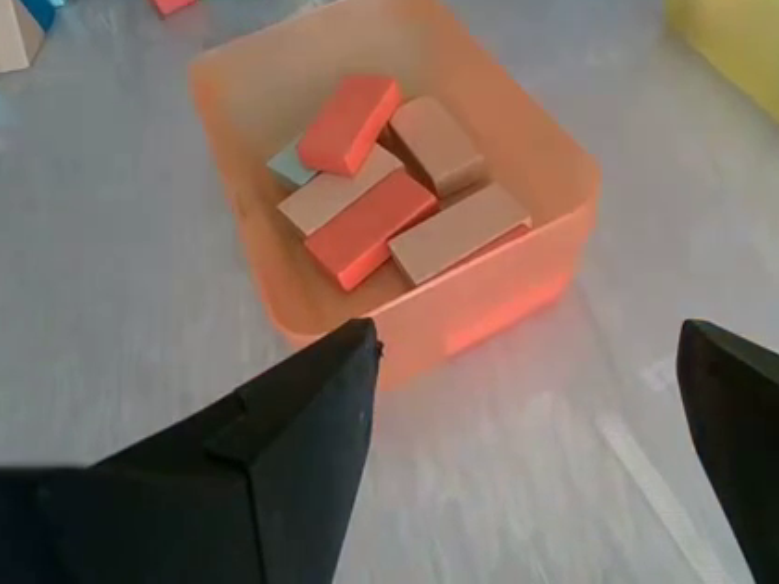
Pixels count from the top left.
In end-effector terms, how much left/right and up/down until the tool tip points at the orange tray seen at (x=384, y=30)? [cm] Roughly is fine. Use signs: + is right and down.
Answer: [-6, -5]
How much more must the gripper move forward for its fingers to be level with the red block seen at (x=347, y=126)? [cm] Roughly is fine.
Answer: 21
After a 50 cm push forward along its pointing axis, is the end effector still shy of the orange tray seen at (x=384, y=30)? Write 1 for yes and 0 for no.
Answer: 0
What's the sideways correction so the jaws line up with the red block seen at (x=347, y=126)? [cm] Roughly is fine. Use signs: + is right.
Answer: -7
